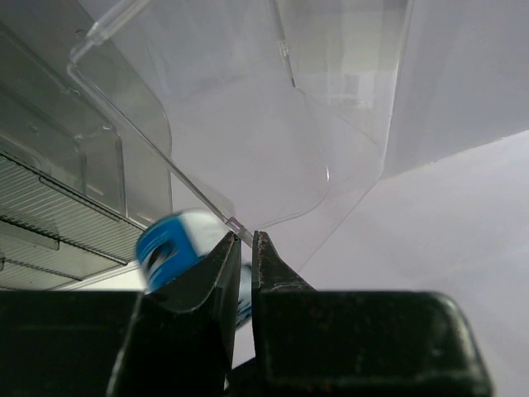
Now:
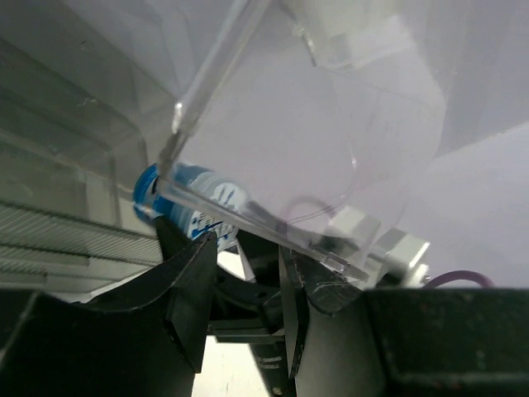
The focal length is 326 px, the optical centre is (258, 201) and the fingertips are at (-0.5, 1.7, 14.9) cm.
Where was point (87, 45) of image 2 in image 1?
[80, 34]
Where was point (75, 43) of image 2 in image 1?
[69, 31]
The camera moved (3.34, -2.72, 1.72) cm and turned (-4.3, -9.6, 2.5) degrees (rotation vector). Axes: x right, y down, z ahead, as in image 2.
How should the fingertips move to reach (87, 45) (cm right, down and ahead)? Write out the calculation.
Same point in image 1: (80, 34)
Lens distortion: small
With the camera's turn undone = (80, 34) rotated by (4.3, 9.6, -2.5) degrees = (133, 23)
Shift in x = 133 - 87 = 46 px
Pixels from centre = 133 - 258 = -125 px
Depth = (focal length · move right - pixels from centre · move ahead) / shift = (326 · 3.34 - (-125) · 1.72) / 46 = (1088.84 - (-215)) / 46 = 1303.84 / 46 = 28.3 cm
Right of the camera ≈ -15.1 cm
Down from the camera ≈ -13.8 cm
Offset = (right, down, depth) - fingertips = (-15.1, -13.8, 28.3) - (-0.5, 1.7, 14.9) = (-14.6, -15.5, 13.4) cm
Is that point where the fingertips would close? no
